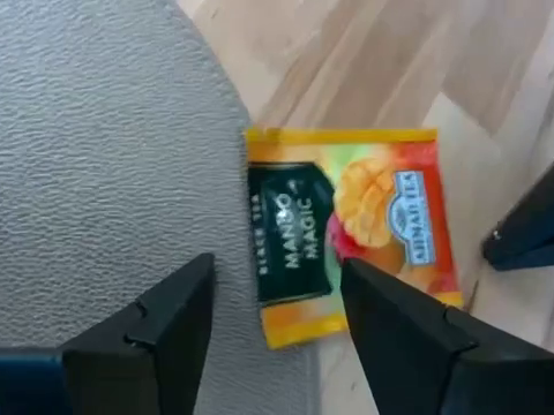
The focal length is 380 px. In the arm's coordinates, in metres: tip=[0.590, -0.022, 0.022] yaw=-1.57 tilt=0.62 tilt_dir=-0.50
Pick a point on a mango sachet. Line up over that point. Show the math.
Mango sachet: pixel (352, 231)
Where the gripper would land: (278, 275)
Error right in the image ~ 0.026 m
Error up in the image ~ 0.015 m
Image right, in the arm's axes = (cos(yaw), sin(yaw)) = (cos(-1.57), sin(-1.57)) = (0.001, -1.000)
Image up, in the arm's axes = (-sin(yaw), cos(yaw)) = (1.000, 0.001)
Move = error right * image right + error up * image up = 0.026 * (0.001, -1.000) + 0.015 * (1.000, 0.001) = (0.015, -0.026) m
Goal = tip + move = (0.590, -0.022) + (0.015, -0.026) = (0.605, -0.048) m
Length of the move = sqrt(0.015**2 + (-0.026)**2) = 0.030 m
Lined up already (within 0.02 m)? 0.030 >= 0.02, so no
